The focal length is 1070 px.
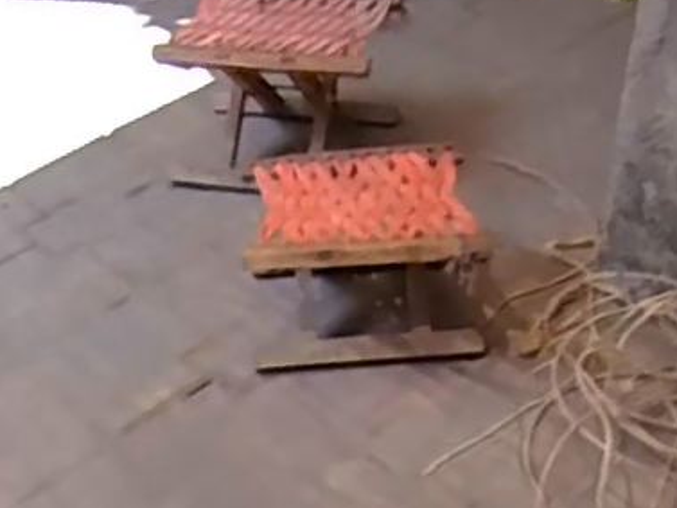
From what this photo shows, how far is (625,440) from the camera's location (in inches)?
50.82

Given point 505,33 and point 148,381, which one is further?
point 505,33

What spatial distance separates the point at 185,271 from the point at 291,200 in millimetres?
279

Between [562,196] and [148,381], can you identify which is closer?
[148,381]

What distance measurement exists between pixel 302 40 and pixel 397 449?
2.239 feet

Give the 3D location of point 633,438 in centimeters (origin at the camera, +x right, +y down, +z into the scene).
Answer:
(33.6, 21.4, 128.8)

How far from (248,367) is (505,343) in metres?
0.339

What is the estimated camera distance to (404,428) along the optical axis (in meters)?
1.301

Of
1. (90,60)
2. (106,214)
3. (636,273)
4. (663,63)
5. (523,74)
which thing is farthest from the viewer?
(90,60)

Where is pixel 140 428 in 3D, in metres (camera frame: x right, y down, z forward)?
(-0.241, 0.212, 1.286)

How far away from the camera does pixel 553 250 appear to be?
1.612 m

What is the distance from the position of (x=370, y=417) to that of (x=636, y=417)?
307 mm

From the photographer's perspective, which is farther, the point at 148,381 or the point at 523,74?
the point at 523,74

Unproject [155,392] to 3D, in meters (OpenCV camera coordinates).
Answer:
(-0.231, 0.175, 1.337)

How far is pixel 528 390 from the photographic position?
131.1 centimetres

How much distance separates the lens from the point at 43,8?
2.427 m

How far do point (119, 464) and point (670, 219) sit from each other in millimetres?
733

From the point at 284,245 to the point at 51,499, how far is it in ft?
1.311

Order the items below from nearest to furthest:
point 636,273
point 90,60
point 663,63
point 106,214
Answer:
point 663,63, point 636,273, point 106,214, point 90,60

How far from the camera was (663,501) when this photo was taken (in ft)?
3.873

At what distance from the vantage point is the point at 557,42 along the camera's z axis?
194.2cm

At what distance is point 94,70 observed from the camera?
7.098 ft

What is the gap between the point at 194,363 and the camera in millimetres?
1380
